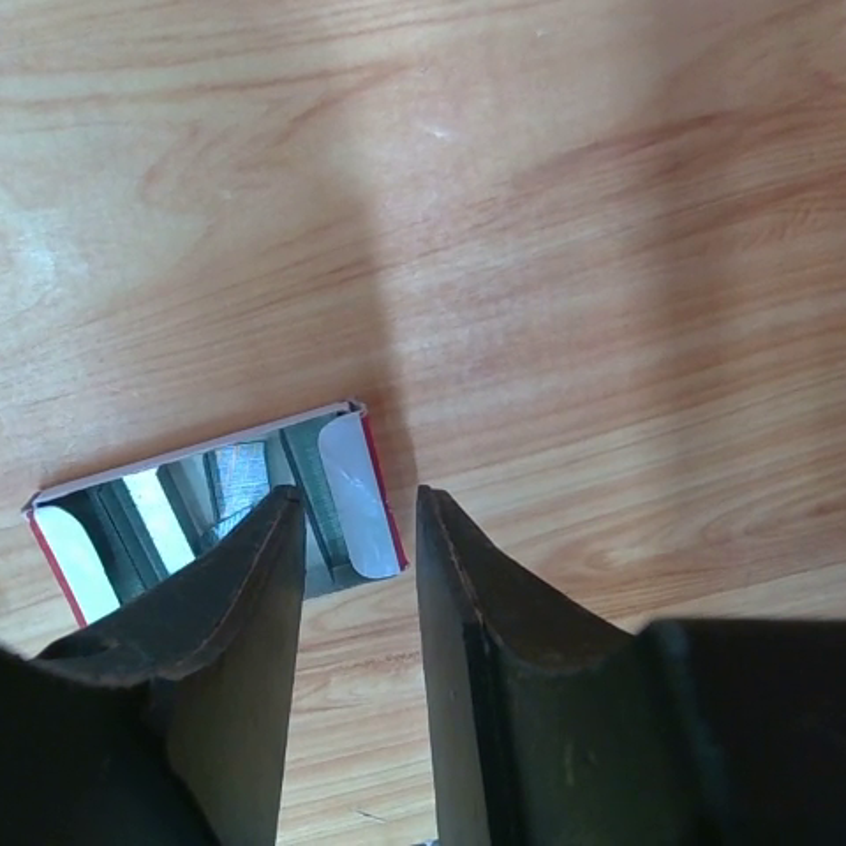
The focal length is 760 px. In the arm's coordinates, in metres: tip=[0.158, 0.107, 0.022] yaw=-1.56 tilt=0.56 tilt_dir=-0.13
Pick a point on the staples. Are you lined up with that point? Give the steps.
Staples: at (240, 473)
Spot straight below the gripper: (331, 500)
Error right in the image ≈ -0.019 m
Error up in the image ≈ 0.003 m
Image right, in the arm's axes = (cos(yaw), sin(yaw)) = (cos(-1.56), sin(-1.56)) = (0.011, -1.000)
Image up, in the arm's axes = (-sin(yaw), cos(yaw)) = (1.000, 0.011)
Move = error right * image right + error up * image up = -0.019 * (0.011, -1.000) + 0.003 * (1.000, 0.011) = (0.003, 0.019) m
Goal = tip + move = (0.158, 0.107) + (0.003, 0.019) = (0.161, 0.126) m
Distance to move = sqrt(0.003^2 + 0.019^2) = 0.019 m
Lined up (within 0.02 m)? 0.019 < 0.02, so yes
